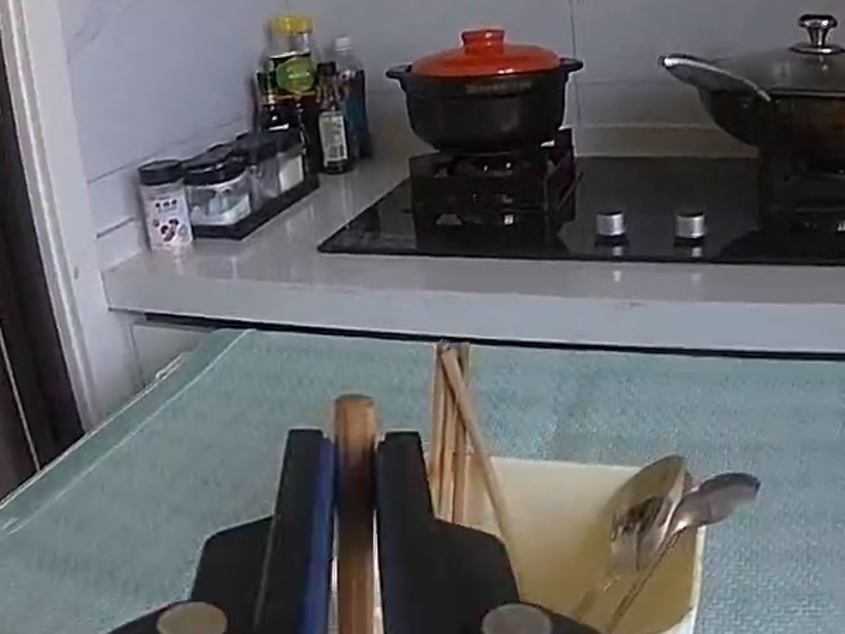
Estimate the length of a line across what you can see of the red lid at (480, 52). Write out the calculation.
Real size: about 15.2 cm
Opposite edges: (435, 52), (555, 52)
Apparent size = 555 - 435 = 120 px
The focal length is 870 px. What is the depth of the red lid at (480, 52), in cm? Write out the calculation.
Distance from the camera = focal length * real size / apparent size = 870 * 15.2 / 120 = 110.2 cm
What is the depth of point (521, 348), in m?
0.813
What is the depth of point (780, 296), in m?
0.723
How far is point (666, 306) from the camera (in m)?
0.753
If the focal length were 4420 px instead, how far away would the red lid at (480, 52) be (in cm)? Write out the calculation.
Distance from the camera = focal length * real size / apparent size = 4420 * 15.2 / 120 = 559.9 cm
